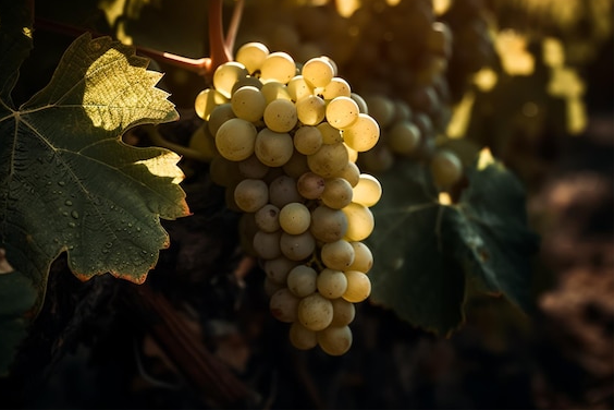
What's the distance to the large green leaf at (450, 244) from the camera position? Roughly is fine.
approximately 56 centimeters
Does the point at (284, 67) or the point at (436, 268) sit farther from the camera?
the point at (436, 268)
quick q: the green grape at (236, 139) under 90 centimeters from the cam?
yes
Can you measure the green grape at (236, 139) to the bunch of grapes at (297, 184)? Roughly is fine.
approximately 3 centimeters
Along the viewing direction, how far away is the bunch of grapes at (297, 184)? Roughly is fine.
approximately 47 centimeters
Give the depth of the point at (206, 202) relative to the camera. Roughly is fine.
approximately 52 centimeters
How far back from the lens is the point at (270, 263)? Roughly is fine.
approximately 47 centimeters
